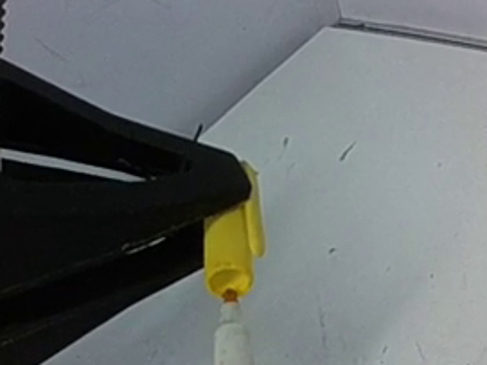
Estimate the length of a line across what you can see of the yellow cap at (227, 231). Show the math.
Physical size ≈ 1.5 cm
Edges: (205, 231), (263, 231)
Size in the image = 263 - 205 = 58 px
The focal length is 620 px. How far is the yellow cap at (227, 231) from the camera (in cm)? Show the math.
Distance from the camera = focal length * physical size / size in the image = 620 * 1.5 / 58 = 16.0 cm
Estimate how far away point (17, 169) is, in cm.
14.3
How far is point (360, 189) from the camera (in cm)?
48.4
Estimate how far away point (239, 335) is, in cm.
13.0
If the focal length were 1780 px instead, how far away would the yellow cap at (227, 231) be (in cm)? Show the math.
Distance from the camera = focal length * physical size / size in the image = 1780 * 1.5 / 58 = 46.0 cm
